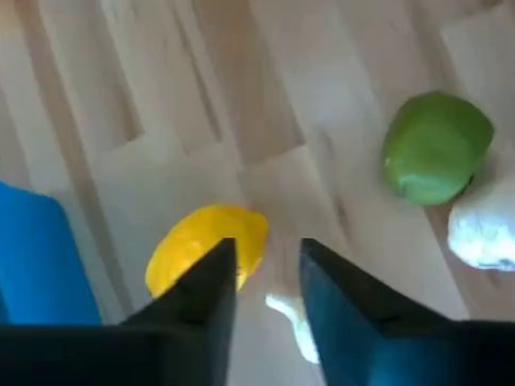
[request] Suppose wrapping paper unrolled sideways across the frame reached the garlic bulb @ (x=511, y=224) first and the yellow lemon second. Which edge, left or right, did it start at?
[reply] right
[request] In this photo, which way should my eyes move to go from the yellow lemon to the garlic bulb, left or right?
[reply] right
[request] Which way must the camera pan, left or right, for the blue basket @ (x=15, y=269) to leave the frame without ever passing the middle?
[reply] right
